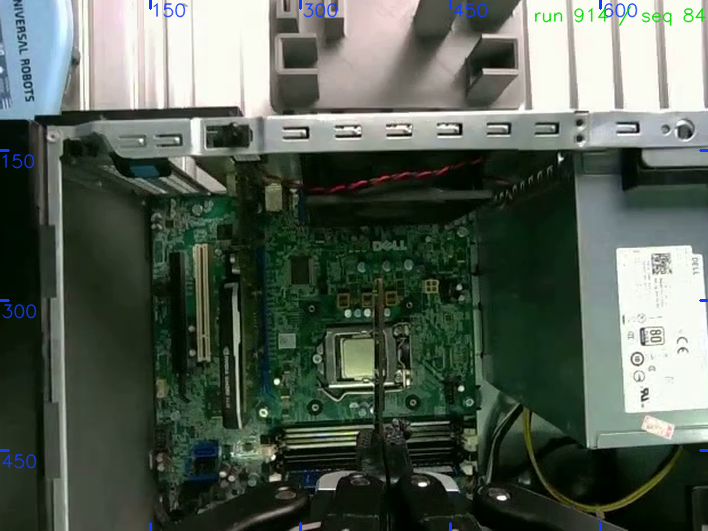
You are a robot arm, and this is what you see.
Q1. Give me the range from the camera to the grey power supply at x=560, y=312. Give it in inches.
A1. 9.1 inches

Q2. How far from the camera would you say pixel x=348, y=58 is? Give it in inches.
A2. 14.4 inches

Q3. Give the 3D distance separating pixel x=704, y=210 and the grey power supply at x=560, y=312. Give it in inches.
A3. 3.2 inches

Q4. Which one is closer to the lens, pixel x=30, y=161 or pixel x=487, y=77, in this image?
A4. pixel x=30, y=161

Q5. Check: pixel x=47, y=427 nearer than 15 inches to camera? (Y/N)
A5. Y

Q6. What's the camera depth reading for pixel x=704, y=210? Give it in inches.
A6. 8.5 inches

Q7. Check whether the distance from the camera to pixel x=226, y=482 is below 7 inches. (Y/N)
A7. N

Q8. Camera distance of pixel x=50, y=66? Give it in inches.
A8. 12.5 inches

